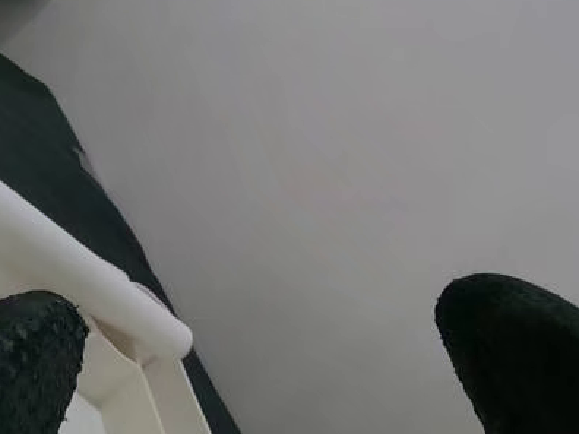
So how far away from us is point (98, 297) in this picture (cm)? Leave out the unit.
29.4
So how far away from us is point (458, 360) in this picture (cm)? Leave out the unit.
9.9
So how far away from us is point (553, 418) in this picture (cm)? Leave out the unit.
7.6
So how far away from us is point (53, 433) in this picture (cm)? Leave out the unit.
8.3
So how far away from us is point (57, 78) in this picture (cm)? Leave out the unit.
75.8
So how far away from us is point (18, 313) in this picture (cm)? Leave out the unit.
8.0
